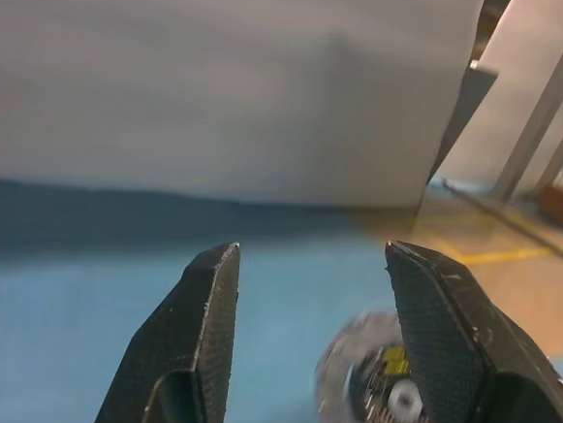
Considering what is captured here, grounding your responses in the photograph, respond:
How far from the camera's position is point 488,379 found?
0.059 metres

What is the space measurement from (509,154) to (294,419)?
0.853 meters

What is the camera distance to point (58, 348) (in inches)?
10.53

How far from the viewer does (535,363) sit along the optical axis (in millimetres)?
61

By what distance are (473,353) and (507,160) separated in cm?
96.7

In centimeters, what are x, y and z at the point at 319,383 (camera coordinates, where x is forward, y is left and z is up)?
(21.5, -2.2, -9.9)

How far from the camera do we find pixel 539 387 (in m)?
0.057

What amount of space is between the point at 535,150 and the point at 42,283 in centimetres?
97.0

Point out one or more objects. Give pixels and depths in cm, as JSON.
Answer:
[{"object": "lid", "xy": [372, 387], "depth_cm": 19.8}]

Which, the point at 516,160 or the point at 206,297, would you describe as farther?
the point at 516,160

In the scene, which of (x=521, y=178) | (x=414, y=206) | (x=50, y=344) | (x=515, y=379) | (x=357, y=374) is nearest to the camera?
(x=515, y=379)

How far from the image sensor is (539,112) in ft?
2.833

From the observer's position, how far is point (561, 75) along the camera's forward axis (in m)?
0.855

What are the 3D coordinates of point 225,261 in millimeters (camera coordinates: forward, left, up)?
(85, 13, -12)

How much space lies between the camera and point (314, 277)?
429mm

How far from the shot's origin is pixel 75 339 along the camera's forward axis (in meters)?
0.278

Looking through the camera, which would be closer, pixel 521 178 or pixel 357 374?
pixel 357 374

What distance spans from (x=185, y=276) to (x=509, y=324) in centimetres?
6.1
